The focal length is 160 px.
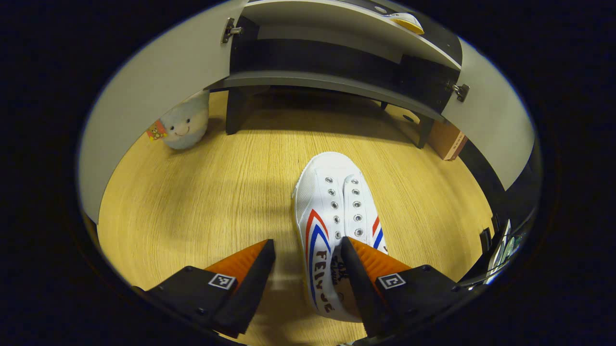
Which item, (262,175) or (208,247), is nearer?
(208,247)

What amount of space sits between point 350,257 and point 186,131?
0.930 ft

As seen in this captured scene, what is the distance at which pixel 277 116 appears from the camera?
322 millimetres

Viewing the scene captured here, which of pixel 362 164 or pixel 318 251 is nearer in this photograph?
pixel 318 251

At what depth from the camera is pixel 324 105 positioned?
406 mm

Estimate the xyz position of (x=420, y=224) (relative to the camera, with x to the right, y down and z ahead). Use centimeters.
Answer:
(18.2, 9.1, 18.6)

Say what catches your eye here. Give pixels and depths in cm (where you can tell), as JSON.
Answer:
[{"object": "round plush toy", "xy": [185, 126], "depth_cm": 16.8}, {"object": "brown box", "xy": [447, 141]}, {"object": "shoe cabinet", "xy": [337, 86], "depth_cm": 19.3}]

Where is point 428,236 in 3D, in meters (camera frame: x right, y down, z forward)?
(0.193, 0.113, 0.171)

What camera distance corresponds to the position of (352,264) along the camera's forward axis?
0.10 m

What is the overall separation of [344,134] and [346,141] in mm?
27

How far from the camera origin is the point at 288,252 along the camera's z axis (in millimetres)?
146

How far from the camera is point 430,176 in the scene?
0.28 meters

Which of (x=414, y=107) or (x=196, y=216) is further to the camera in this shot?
(x=414, y=107)

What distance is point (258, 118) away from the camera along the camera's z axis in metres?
0.30

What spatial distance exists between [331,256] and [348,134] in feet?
0.90

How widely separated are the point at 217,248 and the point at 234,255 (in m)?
0.05

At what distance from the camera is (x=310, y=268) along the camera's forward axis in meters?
0.11

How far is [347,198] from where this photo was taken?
16.0cm
